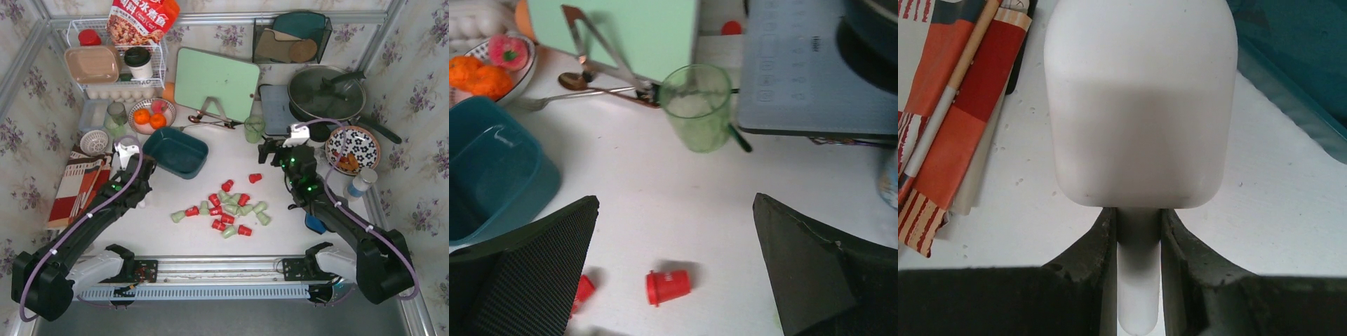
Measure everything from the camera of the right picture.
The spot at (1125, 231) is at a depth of 0.128m.
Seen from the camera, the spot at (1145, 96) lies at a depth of 0.098m.
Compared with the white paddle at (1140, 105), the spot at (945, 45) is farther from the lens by 0.152m.
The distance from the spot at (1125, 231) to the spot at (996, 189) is 0.198m.
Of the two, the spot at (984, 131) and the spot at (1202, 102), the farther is the spot at (984, 131).
